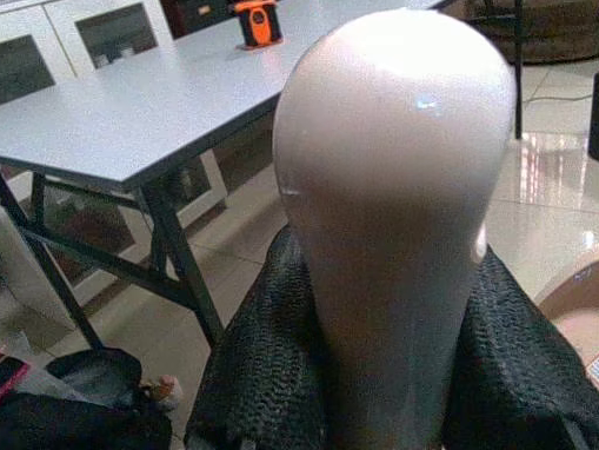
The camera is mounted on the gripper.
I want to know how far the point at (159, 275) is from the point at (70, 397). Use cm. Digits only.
33.1

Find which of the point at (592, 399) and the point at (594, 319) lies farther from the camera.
point at (594, 319)

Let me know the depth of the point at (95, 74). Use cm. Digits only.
105.6

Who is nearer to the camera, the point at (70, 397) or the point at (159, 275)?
point at (159, 275)

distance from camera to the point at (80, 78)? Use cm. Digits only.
107.4

